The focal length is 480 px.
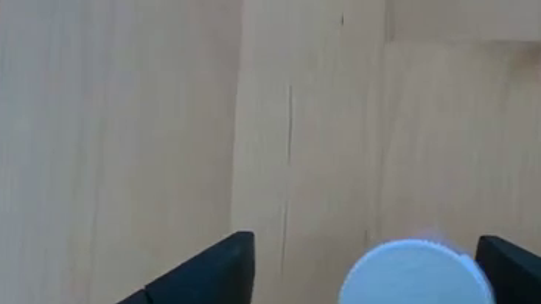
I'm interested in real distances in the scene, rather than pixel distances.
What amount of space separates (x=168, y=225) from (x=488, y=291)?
10.7 centimetres

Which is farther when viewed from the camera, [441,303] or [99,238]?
[99,238]

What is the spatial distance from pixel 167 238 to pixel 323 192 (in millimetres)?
53

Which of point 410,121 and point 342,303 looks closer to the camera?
point 342,303

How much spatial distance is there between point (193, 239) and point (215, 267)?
71 millimetres

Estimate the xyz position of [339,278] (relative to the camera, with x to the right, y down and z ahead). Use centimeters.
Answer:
(2.1, 3.8, 14.0)

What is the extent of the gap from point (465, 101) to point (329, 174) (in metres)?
0.047

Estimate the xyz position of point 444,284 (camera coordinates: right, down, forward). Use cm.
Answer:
(3.0, 2.2, 7.7)

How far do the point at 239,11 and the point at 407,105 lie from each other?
0.064 metres

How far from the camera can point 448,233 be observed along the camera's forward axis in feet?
0.439

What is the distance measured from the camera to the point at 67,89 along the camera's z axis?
0.573ft

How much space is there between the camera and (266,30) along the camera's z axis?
159 millimetres

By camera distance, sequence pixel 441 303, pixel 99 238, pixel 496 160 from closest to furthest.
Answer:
pixel 441 303 < pixel 496 160 < pixel 99 238

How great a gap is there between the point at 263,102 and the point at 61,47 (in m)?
0.077

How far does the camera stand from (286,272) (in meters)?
0.145

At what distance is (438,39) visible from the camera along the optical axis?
0.143 metres

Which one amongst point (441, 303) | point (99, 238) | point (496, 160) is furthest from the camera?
point (99, 238)

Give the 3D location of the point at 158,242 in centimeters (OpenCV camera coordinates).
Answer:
(-3.5, 2.9, 15.7)

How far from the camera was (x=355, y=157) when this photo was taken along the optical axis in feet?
0.474

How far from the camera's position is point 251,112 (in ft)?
0.511

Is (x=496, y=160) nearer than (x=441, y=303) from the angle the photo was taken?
No

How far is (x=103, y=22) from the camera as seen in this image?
175 millimetres

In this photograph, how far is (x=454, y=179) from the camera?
0.445 feet
